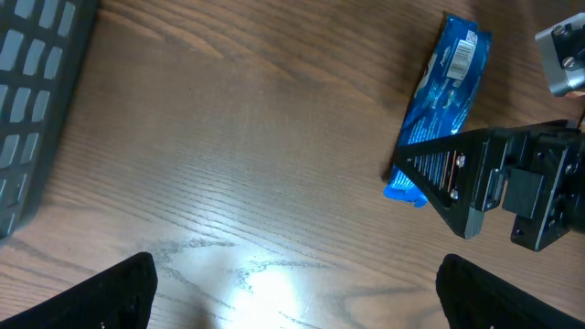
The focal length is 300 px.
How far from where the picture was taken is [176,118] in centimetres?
29.8

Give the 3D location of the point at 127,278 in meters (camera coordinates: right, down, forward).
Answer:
(-0.048, 0.032, 0.083)

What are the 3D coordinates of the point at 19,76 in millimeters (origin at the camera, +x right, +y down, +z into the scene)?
(-192, -62, 205)

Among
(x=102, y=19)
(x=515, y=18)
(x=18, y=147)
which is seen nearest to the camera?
(x=18, y=147)

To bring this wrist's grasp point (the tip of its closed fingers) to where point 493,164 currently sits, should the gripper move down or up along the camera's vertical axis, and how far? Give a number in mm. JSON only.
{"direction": "up", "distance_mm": 34}

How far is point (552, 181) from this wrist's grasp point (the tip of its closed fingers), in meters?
0.149

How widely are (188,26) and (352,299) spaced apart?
336mm

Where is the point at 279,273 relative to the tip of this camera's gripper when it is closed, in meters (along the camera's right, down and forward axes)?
(-0.017, 0.085, 0.229)

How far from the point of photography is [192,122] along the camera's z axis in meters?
0.300

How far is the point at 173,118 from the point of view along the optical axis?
0.298 metres

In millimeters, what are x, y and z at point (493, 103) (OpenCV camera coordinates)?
(215, -67, 320)

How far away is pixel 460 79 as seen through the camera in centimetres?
28.7

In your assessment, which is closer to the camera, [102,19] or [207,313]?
[102,19]

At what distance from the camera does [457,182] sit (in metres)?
0.185

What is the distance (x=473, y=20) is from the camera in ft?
1.011

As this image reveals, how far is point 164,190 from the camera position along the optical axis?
0.305m

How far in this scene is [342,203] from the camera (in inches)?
12.61

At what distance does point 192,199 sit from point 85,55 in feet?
0.571

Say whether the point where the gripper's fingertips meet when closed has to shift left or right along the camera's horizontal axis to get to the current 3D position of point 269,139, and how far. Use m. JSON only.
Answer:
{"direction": "left", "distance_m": 0.026}

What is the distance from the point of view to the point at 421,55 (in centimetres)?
30.9

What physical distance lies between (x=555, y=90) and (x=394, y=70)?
0.158 m

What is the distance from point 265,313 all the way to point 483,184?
10.40 inches

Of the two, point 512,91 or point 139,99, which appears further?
point 512,91

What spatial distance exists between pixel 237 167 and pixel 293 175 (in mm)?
59

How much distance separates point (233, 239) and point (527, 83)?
0.361 meters

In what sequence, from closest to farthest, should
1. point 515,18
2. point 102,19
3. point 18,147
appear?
point 18,147, point 102,19, point 515,18
